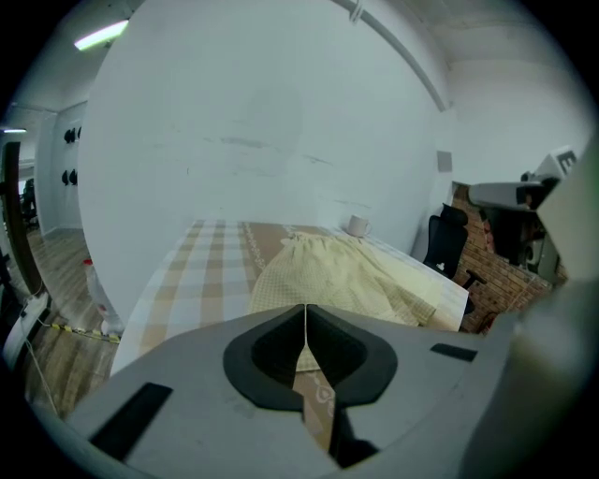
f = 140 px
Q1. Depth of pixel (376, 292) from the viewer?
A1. The depth is 238 mm.

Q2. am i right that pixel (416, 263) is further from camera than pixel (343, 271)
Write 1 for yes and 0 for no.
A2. 1

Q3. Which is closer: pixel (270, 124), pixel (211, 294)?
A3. I'd say pixel (211, 294).

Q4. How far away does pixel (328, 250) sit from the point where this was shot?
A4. It's roughly 417 mm from the lens.

